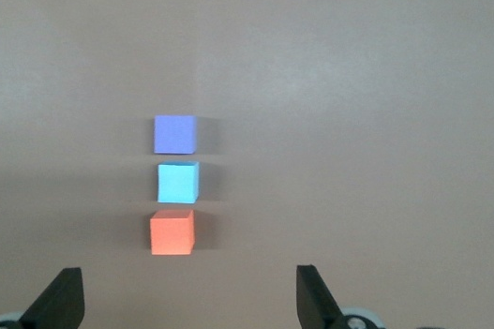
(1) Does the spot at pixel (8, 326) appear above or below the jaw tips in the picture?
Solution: The spot at pixel (8, 326) appears below the jaw tips in the picture.
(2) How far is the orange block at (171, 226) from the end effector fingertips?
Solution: About 44 cm straight-line.
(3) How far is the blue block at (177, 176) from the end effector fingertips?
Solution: About 42 cm straight-line.
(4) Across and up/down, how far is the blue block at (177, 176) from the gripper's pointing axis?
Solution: The alignment correction needed for the blue block at (177, 176) in gripper coordinates is 4 cm to the left and 5 cm down.
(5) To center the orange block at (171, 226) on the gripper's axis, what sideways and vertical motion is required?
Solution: Go 6 cm to the left and 13 cm down.
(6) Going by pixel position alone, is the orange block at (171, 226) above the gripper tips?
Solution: Yes.
